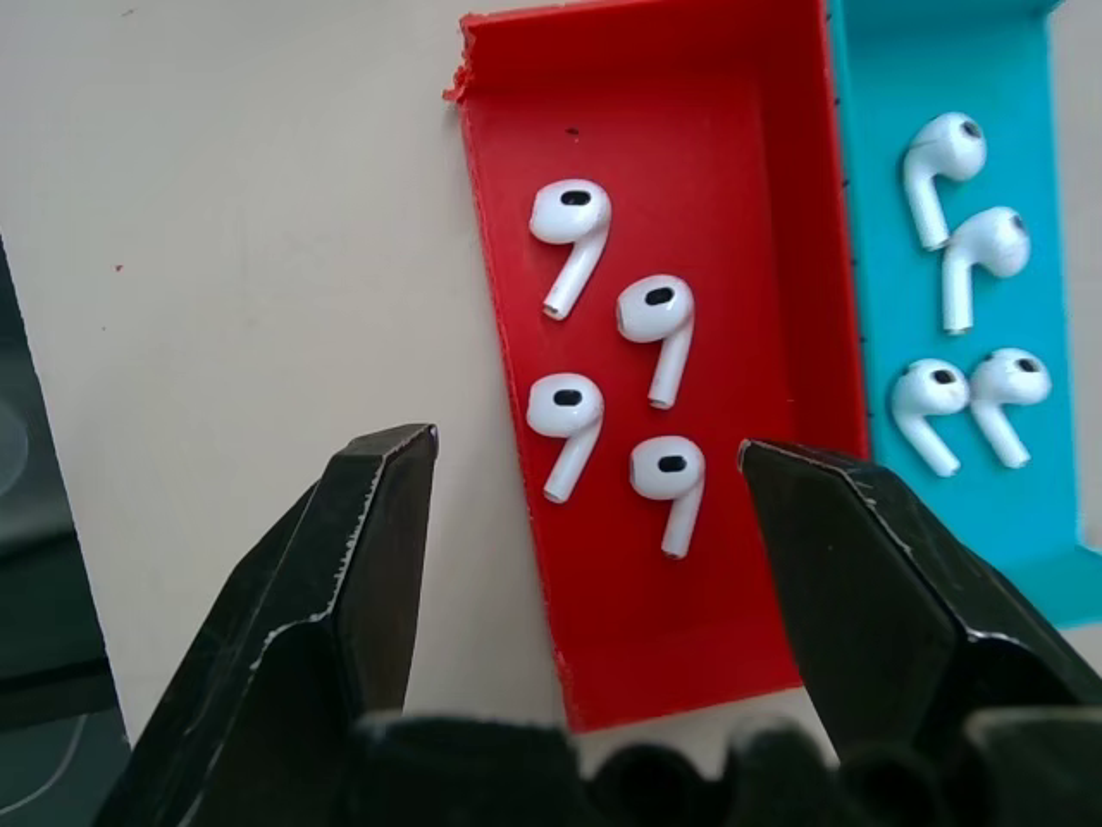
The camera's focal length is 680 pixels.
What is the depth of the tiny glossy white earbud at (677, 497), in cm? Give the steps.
Physical size ≈ 1.4 cm
Edge pixels: (644, 497), (701, 497)
Apparent size = 701 - 644 = 57 px
Depth = focal length · physical size / apparent size = 680 · 1.4 / 57 = 16.7 cm
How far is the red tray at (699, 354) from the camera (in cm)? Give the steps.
Physical size ≈ 7.7 cm
Edge pixels: (508, 374), (856, 338)
Apparent size = √((856 - 508)² + (374 - 338)²) = 350 px
Depth = focal length · physical size / apparent size = 680 · 7.7 / 350 = 15.0 cm
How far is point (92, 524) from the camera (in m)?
0.16
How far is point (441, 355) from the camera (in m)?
0.17
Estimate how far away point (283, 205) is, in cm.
16.0
